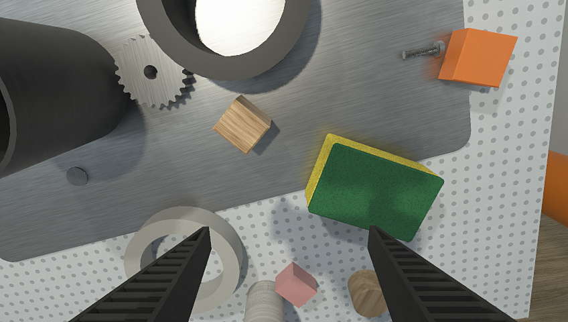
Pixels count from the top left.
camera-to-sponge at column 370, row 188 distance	22.3 centimetres.
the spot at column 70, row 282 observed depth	29.9 centimetres.
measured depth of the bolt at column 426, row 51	22.0 centimetres.
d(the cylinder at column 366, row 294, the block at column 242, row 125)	19.7 centimetres.
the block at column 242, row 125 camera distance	20.9 centimetres.
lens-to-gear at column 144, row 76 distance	21.7 centimetres.
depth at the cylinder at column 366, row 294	27.2 centimetres.
